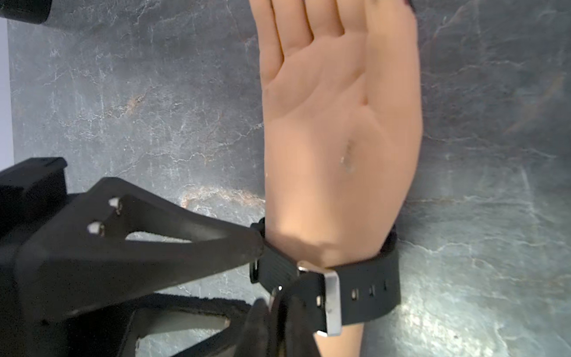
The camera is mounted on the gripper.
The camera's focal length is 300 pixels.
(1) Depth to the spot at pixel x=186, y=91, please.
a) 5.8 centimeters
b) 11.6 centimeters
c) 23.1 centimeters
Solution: c
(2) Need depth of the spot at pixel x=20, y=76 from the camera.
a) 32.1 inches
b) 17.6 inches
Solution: b
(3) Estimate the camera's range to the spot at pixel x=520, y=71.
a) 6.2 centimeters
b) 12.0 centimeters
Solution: b
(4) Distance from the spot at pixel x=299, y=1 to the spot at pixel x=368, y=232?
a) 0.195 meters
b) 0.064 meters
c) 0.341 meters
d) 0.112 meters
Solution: d
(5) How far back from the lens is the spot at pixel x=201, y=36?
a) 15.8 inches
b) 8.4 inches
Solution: b
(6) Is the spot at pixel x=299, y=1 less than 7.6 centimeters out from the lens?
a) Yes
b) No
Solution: b
